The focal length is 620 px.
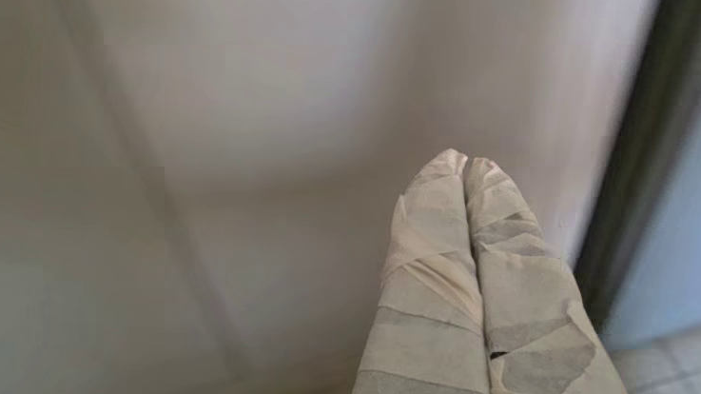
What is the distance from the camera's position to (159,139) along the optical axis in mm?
570

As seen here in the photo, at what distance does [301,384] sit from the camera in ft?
3.207

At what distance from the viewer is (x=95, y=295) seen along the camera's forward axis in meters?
0.703

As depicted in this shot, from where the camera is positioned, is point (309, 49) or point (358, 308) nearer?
point (309, 49)

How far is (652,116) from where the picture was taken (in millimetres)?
692

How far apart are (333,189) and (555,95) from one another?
0.847 feet

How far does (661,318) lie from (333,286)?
548mm

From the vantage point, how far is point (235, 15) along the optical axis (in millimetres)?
501

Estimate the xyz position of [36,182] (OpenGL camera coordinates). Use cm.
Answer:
(-27.4, 1.3, -57.2)

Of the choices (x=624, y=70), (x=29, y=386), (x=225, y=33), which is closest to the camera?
(x=225, y=33)

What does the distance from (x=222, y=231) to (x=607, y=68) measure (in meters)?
0.445

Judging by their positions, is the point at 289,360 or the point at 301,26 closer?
the point at 301,26

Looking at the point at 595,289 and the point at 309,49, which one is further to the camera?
the point at 595,289

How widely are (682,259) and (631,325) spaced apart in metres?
0.174

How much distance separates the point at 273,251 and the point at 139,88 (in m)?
0.262

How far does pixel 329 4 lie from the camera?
0.512m

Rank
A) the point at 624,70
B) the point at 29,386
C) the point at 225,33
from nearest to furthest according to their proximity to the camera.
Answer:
the point at 225,33 < the point at 624,70 < the point at 29,386

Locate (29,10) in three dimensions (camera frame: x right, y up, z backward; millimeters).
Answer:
(-225, 130, -461)

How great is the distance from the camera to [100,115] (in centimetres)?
53.8

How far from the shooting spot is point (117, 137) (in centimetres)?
55.7

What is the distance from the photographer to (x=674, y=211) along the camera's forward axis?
2.410 feet

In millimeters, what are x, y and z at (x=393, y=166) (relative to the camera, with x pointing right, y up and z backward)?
(46, 34, -669)

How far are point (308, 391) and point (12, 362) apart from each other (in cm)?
42.7
